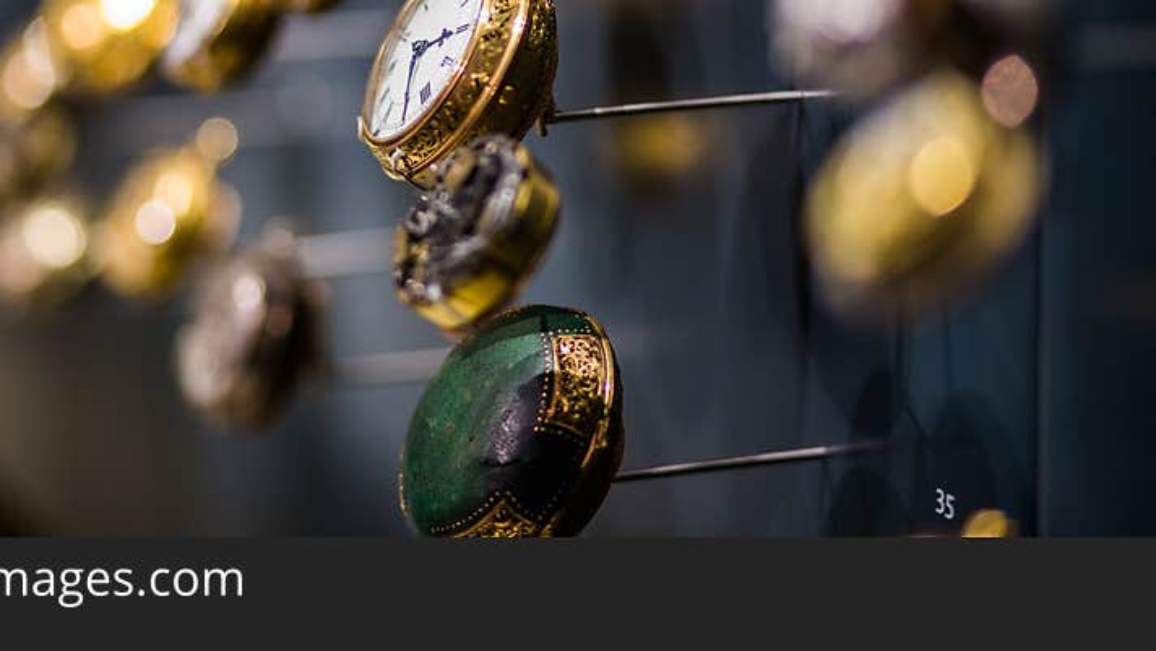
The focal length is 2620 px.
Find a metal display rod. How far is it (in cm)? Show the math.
Position in the image: (752, 460)
Edges: (616, 476), (885, 444)
Size in the image = √((885 - 616)² + (476 - 444)²) = 271 px
True size ≈ 5.4 cm
Depth = focal length · true size / size in the image = 2620 · 5.4 / 271 = 52.2 cm
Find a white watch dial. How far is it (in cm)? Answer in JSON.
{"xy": [426, 51], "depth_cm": 52.1}
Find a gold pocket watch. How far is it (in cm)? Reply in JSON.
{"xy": [465, 59], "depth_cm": 50.1}
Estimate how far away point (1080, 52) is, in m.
0.458
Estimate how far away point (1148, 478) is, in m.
0.461
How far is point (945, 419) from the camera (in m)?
0.500
